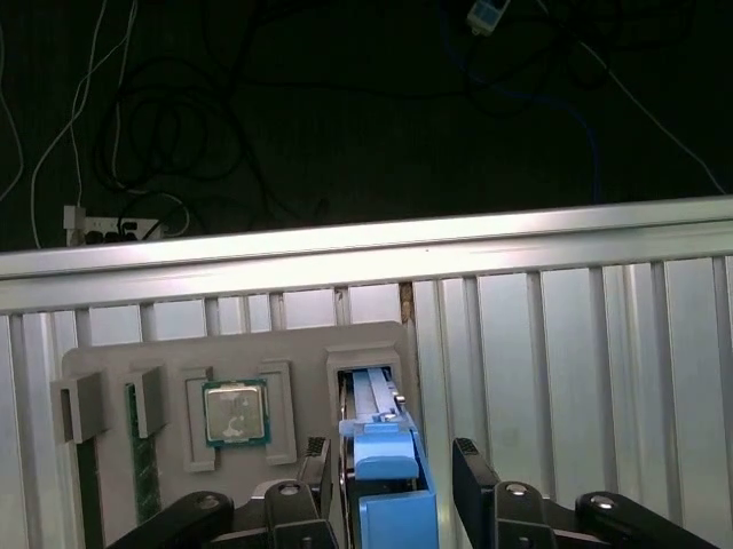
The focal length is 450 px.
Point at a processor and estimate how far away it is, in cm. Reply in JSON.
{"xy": [235, 412], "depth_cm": 25.7}
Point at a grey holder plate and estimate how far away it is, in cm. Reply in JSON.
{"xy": [230, 356], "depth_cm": 26.8}
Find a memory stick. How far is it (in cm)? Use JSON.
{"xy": [143, 459], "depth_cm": 25.3}
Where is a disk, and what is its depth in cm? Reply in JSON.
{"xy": [385, 452], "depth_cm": 12.9}
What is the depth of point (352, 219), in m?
1.118
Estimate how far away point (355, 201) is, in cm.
111.8
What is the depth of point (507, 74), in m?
1.128
